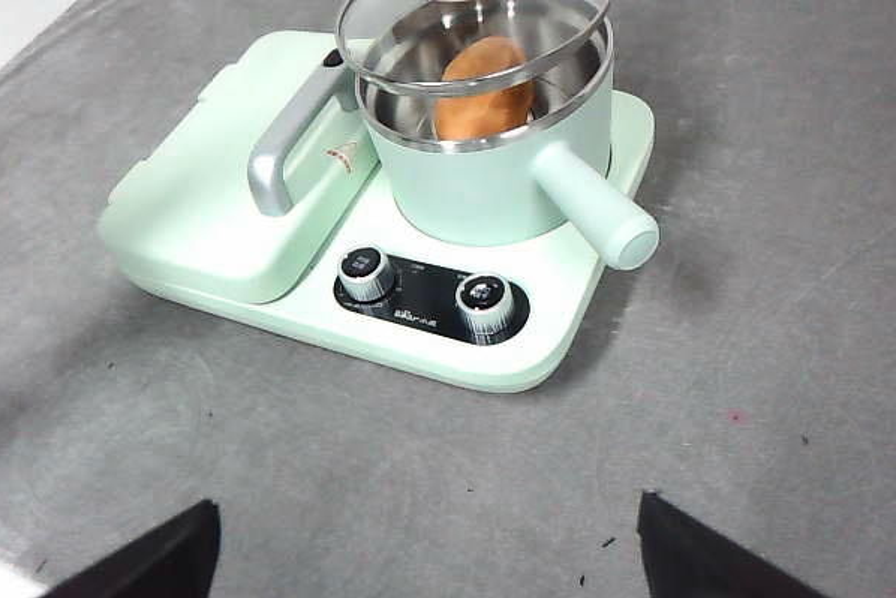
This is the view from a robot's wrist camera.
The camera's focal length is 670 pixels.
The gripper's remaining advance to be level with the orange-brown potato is 32.6 cm.
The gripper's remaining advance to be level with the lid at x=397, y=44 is 36.6 cm.
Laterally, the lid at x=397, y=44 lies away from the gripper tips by 2.0 cm to the left.
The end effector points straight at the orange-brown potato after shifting 2.0 cm to the right and 5.9 cm up.
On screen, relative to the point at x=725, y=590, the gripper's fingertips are higher.
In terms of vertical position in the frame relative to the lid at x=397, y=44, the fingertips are further down.
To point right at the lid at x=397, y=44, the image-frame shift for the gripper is up.
